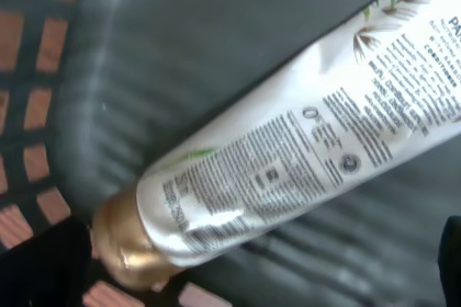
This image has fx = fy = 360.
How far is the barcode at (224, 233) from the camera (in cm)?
15.1
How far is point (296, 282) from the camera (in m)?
0.184
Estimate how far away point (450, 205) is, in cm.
16.0
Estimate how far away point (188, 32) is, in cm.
17.9
